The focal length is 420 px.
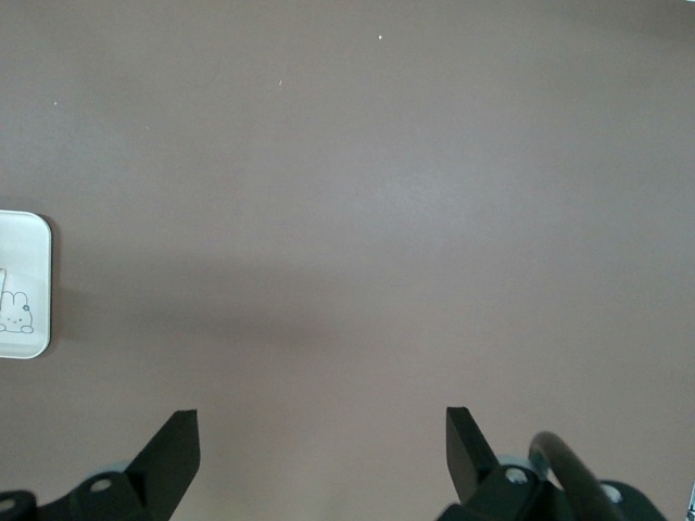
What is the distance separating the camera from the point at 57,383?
0.64 m

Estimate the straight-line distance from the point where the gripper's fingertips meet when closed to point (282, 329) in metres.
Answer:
0.48

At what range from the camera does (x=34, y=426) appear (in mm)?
649

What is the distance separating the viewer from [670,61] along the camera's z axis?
1.960ft

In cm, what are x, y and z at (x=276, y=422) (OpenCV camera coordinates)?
(-11.5, 25.0, 65.1)

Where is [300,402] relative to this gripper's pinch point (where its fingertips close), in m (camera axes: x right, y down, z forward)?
(-0.066, 0.156, 0.484)

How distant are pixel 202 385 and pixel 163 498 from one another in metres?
0.56

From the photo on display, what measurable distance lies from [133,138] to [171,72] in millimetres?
110

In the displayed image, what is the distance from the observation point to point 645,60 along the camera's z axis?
59.7cm

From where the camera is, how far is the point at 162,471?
0.12 metres

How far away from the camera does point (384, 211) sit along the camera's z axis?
2.030 feet

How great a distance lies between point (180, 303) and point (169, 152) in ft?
0.73

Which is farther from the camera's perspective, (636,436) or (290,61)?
(636,436)

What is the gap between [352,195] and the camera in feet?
2.02

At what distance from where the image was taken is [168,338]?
0.64m

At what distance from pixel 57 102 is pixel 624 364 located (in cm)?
93.3

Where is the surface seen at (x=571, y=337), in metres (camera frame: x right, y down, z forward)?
(0.338, 0.114, 0.638)

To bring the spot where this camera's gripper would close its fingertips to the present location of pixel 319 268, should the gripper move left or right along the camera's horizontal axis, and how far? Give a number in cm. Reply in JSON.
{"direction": "left", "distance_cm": 3.4}

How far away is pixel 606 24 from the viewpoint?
23.31 inches

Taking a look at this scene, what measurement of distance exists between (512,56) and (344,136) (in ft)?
0.87

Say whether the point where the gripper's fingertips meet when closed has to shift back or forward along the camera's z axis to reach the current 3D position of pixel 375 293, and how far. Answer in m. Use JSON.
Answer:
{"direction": "forward", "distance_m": 0.467}

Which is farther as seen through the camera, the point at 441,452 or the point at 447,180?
the point at 441,452

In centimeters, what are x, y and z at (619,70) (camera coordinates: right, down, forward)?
(38.7, -27.7, 59.8)

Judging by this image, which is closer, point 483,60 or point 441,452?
point 483,60

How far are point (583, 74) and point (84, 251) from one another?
2.548 feet
